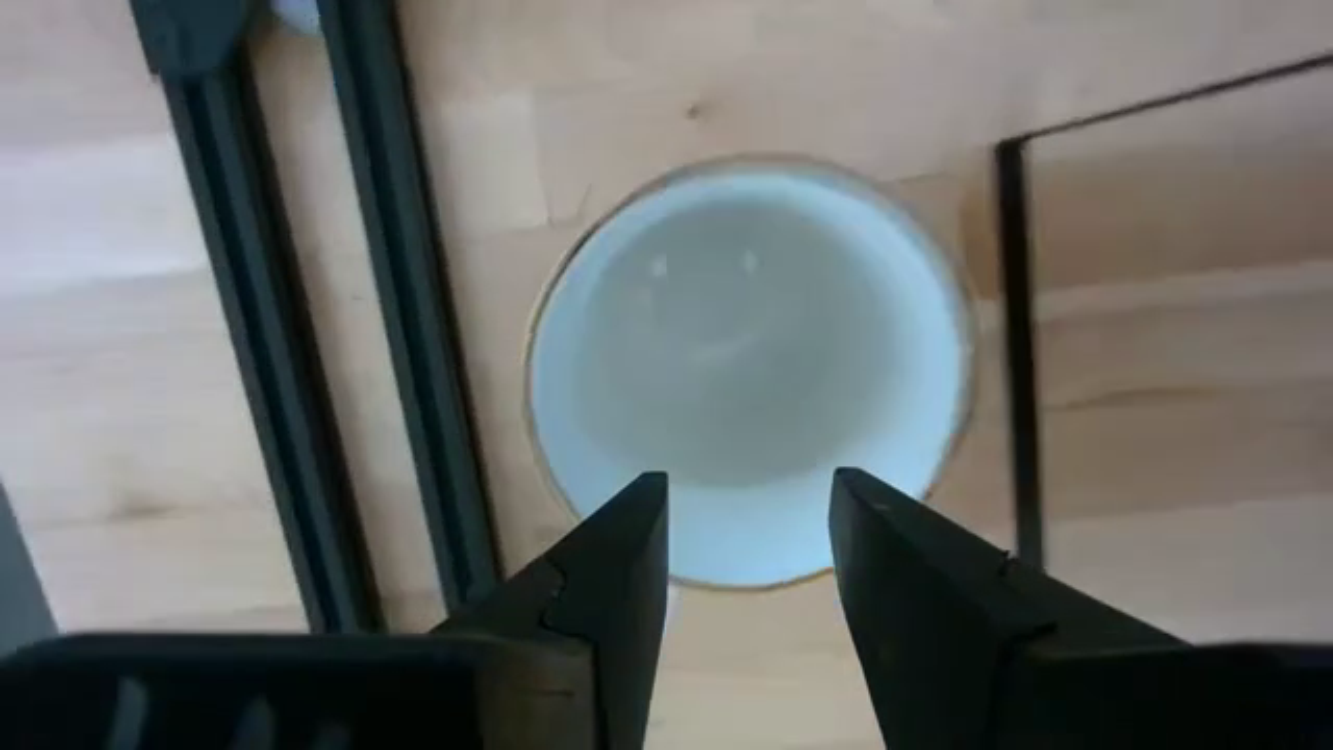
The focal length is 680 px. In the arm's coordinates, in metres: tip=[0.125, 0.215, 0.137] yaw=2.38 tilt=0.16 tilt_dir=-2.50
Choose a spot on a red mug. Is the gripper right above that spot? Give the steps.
Red mug: pixel (752, 365)
Where the gripper would land: (692, 365)
Offset right in the image ≈ 0.022 m
Offset up in the image ≈ 0.000 m
Image right, in the arm's axes = (cos(yaw), sin(yaw)) = (cos(2.38), sin(2.38)) = (-0.724, 0.690)
Image up, in the arm's axes = (-sin(yaw), cos(yaw)) = (-0.690, -0.724)
Move = offset right × image right + offset up × image up = 0.022 × (-0.724, 0.690) + 0.000 × (-0.690, -0.724) = (-0.016, 0.015) m
Target = tip + move = (0.125, 0.215) + (-0.016, 0.015) = (0.109, 0.230) m
Length of the move = √((-0.016)² + 0.015²) = 0.022 m
Lined up (within 0.02 m)? 0.022 ≥ 0.02, so no
